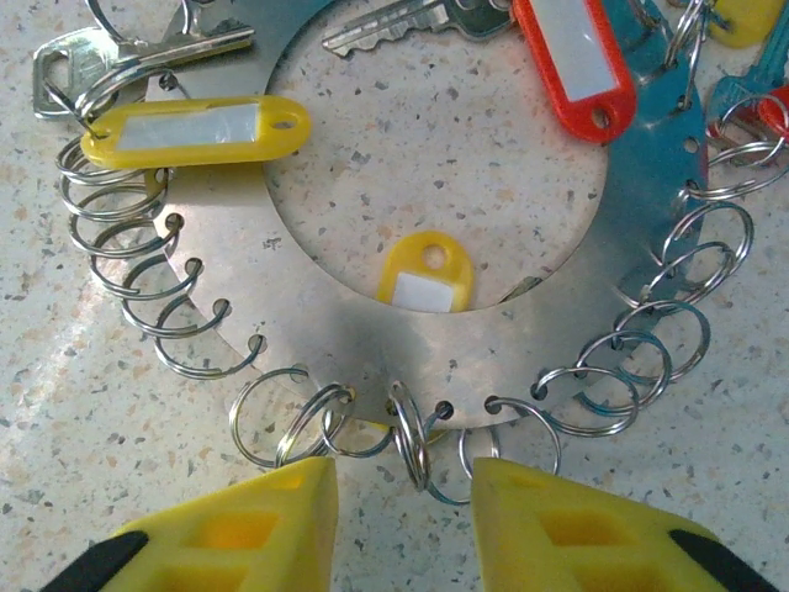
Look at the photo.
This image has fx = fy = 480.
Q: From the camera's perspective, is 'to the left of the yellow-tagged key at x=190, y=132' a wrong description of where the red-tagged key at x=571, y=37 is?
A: yes
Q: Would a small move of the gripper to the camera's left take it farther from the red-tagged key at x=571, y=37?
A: yes
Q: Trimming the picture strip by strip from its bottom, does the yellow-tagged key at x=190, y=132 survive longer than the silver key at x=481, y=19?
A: no
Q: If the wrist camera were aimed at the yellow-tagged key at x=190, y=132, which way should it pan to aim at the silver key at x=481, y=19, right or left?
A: right
